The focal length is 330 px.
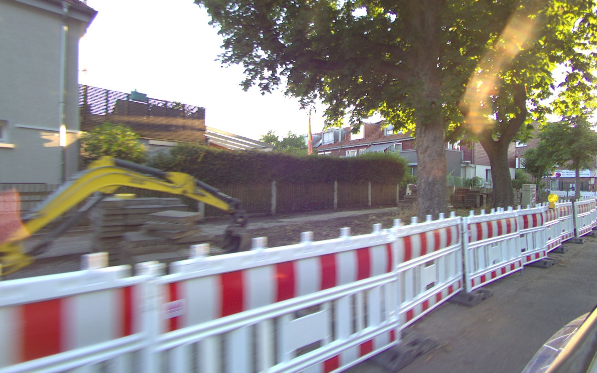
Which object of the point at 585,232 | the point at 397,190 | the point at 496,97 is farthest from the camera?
the point at 397,190

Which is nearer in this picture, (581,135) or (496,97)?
(496,97)

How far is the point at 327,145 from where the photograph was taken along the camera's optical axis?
43.8 metres

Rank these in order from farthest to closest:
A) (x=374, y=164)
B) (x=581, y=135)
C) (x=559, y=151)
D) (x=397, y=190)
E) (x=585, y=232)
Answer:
(x=559, y=151) → (x=581, y=135) → (x=397, y=190) → (x=374, y=164) → (x=585, y=232)

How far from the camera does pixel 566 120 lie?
21.8m

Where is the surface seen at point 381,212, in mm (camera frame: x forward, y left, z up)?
(10355, -2611, -789)

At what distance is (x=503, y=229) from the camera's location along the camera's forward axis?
17.9ft

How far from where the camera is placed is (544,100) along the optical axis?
41.1ft

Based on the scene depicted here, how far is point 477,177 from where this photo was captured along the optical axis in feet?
78.8

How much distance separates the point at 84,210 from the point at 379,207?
10.7 m

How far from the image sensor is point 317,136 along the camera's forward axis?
49.1 metres

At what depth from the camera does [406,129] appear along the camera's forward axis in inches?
589

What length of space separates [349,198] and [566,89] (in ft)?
29.3

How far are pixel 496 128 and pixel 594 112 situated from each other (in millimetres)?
12314

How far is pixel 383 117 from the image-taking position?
19.8 metres

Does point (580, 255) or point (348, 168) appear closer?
point (580, 255)

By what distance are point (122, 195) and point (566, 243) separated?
390 inches

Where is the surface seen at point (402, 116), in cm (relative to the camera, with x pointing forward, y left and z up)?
(1485, -469, 304)

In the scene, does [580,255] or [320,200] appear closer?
[580,255]

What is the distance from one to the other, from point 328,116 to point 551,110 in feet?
29.7

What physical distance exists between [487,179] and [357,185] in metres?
16.0

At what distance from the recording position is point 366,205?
1486 centimetres

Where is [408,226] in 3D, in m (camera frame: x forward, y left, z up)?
(8.05, -2.67, -0.94)
